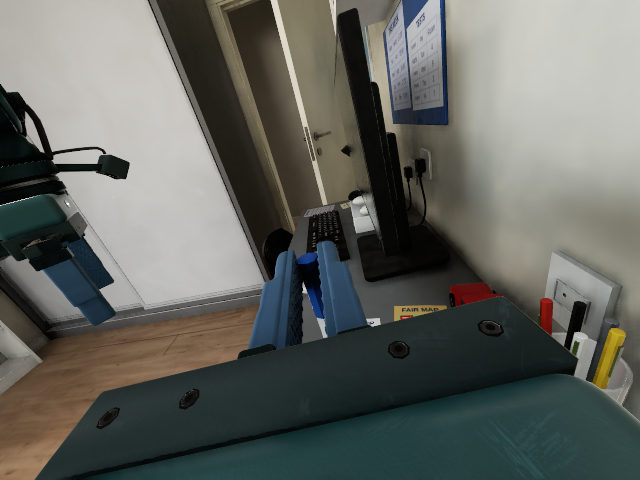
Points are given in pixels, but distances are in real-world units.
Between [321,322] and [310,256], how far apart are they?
1.82 inches

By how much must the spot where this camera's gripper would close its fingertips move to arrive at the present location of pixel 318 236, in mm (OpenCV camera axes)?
(1, -25, 740)

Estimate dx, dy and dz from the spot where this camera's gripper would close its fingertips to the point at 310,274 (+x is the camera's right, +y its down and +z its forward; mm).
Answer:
(1, 8, -11)

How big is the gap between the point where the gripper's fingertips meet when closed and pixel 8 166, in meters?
0.292

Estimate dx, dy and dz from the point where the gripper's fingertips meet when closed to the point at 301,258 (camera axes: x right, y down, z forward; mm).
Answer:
(-4, -1, -7)

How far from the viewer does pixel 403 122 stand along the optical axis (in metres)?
0.871

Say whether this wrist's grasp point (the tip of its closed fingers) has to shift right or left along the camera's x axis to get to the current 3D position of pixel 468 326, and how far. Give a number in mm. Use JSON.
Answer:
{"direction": "right", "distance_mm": 41}

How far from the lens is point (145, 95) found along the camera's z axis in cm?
138.1

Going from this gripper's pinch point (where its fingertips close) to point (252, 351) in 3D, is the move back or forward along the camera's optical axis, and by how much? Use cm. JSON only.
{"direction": "back", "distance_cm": 7.4}

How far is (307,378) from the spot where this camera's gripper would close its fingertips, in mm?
99

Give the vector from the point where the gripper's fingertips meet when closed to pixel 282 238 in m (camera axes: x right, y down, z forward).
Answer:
(-0.157, -0.019, 0.912)

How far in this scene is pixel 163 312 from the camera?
2091 millimetres

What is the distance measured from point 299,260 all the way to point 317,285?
0.018 metres

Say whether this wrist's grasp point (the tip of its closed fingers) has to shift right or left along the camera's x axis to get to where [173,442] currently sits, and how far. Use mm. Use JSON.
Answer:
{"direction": "left", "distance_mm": 23}

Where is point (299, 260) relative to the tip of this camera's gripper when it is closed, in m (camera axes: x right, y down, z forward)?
(-0.005, 0.000, -0.009)

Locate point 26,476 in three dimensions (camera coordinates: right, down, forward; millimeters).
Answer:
(-1439, 1159, 1198)

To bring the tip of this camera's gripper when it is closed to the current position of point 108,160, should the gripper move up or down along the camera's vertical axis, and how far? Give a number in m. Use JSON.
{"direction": "up", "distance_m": 0.107}

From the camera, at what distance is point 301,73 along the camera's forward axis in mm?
1318

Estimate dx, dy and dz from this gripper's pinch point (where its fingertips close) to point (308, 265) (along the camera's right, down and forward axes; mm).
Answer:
(0, 2, -13)
